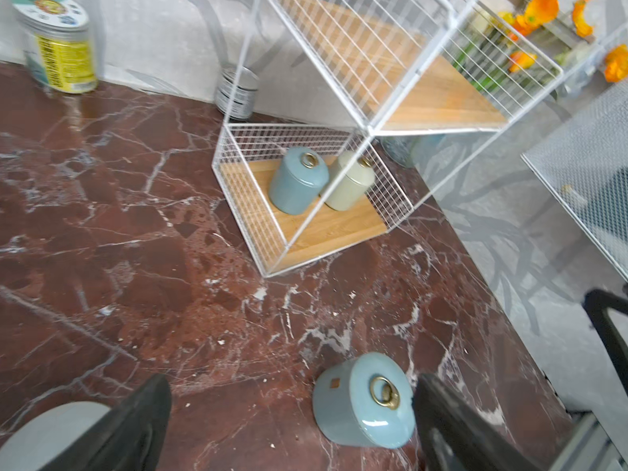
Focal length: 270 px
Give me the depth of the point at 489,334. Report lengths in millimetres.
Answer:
~570 mm
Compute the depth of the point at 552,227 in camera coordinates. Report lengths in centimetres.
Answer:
~64.2 cm
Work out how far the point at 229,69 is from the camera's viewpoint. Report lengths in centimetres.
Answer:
~48.8 cm
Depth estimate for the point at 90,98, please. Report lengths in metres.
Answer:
~0.375 m
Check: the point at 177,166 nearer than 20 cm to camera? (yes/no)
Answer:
no
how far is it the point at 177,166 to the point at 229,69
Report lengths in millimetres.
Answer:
~220 mm
